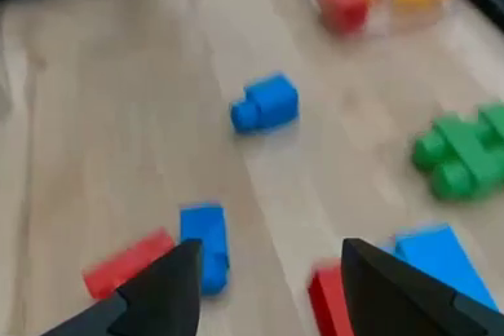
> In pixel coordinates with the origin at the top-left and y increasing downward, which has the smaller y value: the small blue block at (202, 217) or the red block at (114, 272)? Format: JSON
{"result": "the small blue block"}
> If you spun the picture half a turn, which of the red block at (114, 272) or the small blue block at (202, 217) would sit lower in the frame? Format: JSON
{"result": "the small blue block"}
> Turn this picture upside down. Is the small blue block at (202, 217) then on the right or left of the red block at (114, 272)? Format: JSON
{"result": "left"}
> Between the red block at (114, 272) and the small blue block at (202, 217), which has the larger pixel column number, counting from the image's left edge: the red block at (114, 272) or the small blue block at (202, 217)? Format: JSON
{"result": "the small blue block"}
